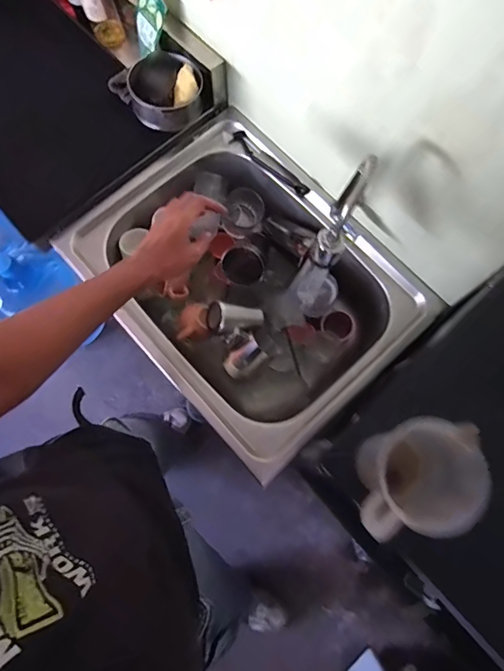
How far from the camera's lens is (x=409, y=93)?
1.767 ft

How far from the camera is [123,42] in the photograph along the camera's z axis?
0.925 meters

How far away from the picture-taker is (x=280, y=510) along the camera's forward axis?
1416mm

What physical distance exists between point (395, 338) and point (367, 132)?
0.358 metres

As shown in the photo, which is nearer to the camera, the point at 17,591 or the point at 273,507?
the point at 17,591

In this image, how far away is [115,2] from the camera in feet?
2.904

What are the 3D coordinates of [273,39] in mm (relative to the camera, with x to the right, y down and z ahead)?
(37, -514, 711)

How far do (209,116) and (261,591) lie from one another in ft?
4.691

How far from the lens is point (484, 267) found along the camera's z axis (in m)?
0.671

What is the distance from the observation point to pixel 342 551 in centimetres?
139.8

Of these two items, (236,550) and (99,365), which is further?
(99,365)

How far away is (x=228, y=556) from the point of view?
1.368 meters

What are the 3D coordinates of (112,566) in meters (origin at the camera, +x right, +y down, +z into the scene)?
(-0.121, 0.201, 0.356)

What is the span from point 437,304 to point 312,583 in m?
1.110

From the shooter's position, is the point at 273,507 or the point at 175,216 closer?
the point at 175,216

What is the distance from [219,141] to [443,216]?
492 mm

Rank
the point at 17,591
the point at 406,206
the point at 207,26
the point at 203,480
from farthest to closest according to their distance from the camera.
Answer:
the point at 203,480 > the point at 207,26 > the point at 406,206 > the point at 17,591

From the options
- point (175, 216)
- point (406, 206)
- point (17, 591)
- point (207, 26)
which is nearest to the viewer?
point (17, 591)

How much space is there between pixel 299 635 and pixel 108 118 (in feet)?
5.605

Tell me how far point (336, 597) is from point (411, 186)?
4.347ft

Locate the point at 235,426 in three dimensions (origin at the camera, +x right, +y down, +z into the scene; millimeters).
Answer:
(-30, 167, 755)

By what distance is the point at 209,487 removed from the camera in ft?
4.402

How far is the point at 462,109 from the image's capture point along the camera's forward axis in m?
0.487
